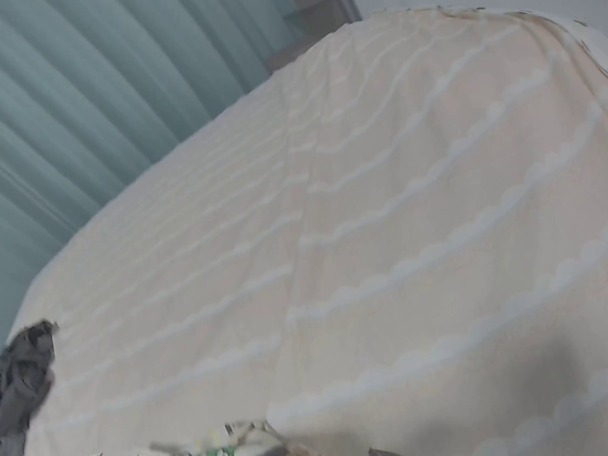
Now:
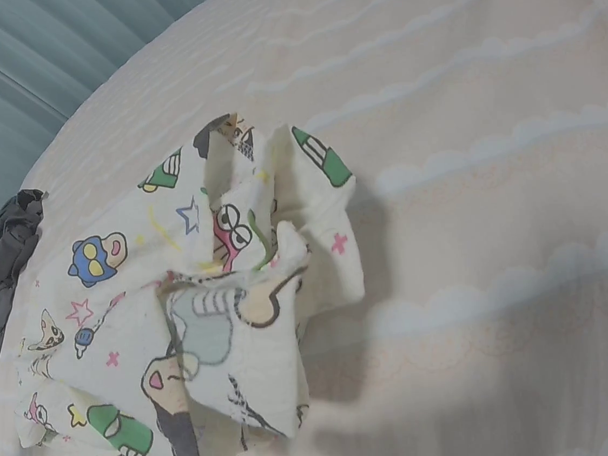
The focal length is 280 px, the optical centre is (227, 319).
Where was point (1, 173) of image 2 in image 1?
[4, 271]
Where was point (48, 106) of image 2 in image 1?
[51, 210]
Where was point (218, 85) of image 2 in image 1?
[245, 275]
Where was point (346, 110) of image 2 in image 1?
[398, 370]
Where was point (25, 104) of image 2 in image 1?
[34, 211]
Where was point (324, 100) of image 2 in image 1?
[374, 349]
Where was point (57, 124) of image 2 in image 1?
[64, 234]
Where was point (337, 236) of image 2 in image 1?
out of view
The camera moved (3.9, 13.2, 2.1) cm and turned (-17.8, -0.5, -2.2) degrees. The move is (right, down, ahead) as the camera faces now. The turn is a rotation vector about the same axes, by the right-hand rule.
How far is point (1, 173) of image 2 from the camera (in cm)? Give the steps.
In image 1: (4, 271)
Lens distortion: too large to triangulate
Depth: about 138.1 cm
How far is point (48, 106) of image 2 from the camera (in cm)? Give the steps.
In image 1: (51, 210)
Lens distortion: too large to triangulate
Depth: about 111.2 cm
